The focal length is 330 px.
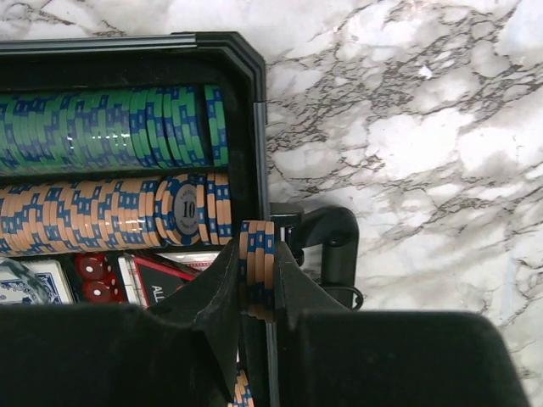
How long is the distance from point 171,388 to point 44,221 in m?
0.15

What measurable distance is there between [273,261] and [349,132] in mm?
110

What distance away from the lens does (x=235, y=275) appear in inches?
4.20

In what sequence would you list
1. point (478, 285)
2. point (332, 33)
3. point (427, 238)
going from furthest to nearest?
point (478, 285), point (427, 238), point (332, 33)

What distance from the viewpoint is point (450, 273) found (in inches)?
9.78

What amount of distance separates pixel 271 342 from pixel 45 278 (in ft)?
0.47

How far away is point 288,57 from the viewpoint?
7.12 inches

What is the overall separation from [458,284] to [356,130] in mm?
150

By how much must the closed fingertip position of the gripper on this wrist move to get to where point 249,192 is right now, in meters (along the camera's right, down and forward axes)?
(-0.006, -0.026, 0.017)

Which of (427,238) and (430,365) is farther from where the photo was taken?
(427,238)

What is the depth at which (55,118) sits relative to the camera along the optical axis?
144mm

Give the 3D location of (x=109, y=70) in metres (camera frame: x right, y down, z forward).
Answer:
(-0.073, -0.060, 0.145)

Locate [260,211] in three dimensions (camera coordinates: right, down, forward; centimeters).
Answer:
(-0.7, 0.2, 16.2)

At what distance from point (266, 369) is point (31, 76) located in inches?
8.24

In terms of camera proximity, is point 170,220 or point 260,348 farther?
point 260,348

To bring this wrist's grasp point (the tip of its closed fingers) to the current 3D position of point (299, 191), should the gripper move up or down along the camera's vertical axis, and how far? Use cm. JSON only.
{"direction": "up", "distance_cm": 2.9}

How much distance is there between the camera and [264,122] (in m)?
0.14

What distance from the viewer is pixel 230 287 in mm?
93

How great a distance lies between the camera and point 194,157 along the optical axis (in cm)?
15.5

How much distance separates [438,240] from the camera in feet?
0.77

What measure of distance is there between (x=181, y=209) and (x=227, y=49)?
3.19 inches

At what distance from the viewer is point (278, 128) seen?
0.644 feet

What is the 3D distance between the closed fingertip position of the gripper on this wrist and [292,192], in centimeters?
7.3

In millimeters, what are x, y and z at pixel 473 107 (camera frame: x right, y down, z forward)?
(120, -60, 198)

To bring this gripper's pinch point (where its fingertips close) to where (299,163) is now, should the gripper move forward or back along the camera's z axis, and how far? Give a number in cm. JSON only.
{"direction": "forward", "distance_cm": 5.7}

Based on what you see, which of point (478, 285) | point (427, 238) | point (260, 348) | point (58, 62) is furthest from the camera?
point (478, 285)

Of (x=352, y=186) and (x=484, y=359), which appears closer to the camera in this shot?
(x=484, y=359)
